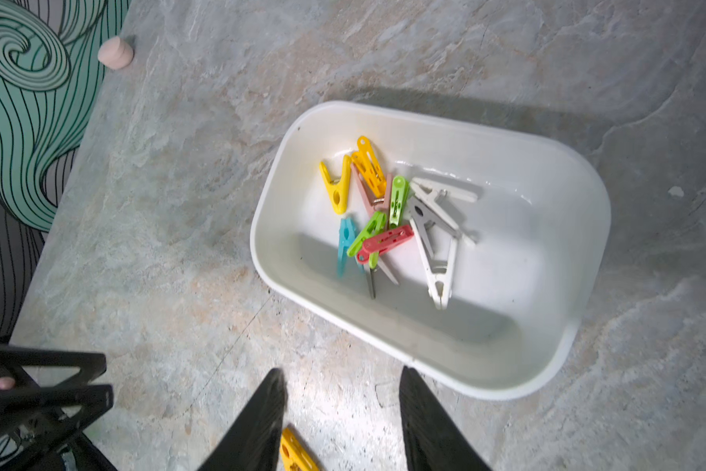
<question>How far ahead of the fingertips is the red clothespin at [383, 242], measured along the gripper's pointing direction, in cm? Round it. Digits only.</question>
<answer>15</answer>
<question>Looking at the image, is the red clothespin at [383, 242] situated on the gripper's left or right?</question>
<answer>right</answer>
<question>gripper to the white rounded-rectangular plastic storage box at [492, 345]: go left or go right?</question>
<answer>right</answer>
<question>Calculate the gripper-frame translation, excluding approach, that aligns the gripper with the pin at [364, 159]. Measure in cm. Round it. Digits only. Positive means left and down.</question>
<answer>(-3, -3)</answer>
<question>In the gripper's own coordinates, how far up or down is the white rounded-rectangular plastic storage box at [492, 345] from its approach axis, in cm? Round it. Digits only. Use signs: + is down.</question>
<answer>9</answer>
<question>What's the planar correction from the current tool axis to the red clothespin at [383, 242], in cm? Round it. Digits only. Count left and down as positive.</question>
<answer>(-4, 3)</answer>
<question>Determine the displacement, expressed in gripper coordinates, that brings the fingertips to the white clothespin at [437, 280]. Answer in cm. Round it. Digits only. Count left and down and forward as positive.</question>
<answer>(-9, 5, 13)</answer>
